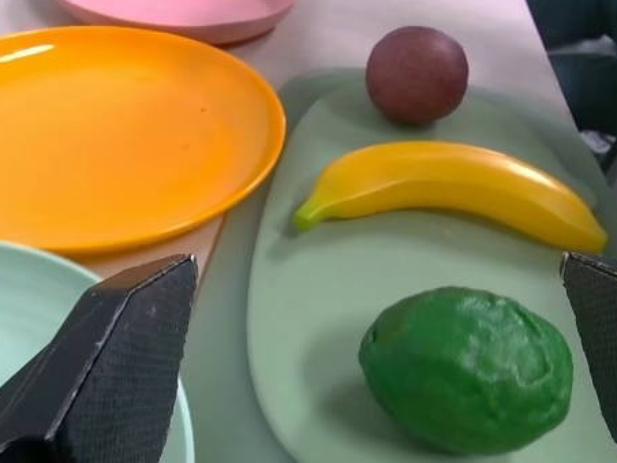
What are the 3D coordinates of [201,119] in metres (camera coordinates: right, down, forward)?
(-0.063, -0.066, 0.318)

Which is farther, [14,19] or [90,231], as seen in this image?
[14,19]

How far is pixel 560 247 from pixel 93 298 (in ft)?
0.85

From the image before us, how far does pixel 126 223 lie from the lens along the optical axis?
0.24m

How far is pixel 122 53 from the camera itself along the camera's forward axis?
34.8 centimetres

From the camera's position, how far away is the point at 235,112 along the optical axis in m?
0.32

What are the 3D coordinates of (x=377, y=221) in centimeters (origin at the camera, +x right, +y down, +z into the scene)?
(3.5, -0.5, 27.2)

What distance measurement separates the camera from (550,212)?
0.869 feet

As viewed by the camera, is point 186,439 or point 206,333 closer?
point 186,439

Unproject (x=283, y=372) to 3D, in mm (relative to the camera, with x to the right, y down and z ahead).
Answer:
(-9, 53, 202)

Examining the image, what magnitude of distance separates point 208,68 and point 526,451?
278mm

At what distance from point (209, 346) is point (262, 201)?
88 millimetres

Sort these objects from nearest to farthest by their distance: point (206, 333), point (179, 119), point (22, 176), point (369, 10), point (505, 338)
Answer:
1. point (505, 338)
2. point (206, 333)
3. point (22, 176)
4. point (179, 119)
5. point (369, 10)

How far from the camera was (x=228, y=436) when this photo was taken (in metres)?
0.18

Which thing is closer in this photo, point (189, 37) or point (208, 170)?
point (208, 170)

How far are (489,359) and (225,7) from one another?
0.38 m

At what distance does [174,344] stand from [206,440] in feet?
0.34

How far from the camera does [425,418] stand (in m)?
0.16

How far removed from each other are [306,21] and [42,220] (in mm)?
294

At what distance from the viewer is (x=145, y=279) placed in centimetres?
8.3

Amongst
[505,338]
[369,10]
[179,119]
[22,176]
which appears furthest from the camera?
[369,10]

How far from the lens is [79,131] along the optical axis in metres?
0.30

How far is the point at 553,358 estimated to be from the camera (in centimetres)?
16.5
